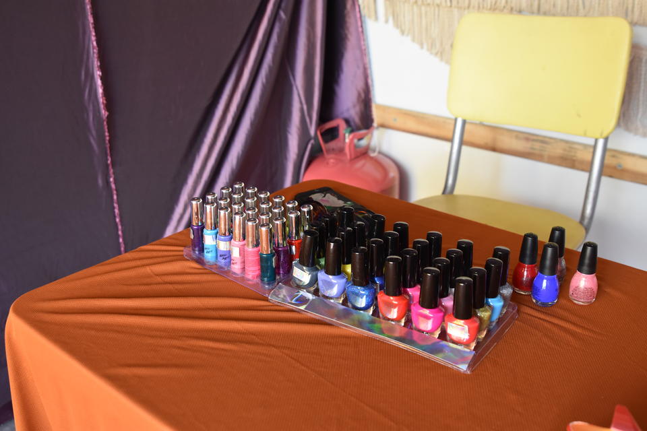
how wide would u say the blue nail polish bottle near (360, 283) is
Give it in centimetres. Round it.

About 3 cm

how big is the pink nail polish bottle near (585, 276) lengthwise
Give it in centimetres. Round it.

About 7 cm

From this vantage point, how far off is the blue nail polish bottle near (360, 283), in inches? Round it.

About 40 in

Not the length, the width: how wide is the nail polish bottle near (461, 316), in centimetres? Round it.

About 3 cm

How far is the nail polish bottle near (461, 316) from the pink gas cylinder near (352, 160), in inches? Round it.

About 41 in

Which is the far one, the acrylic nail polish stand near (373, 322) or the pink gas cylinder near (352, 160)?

The pink gas cylinder

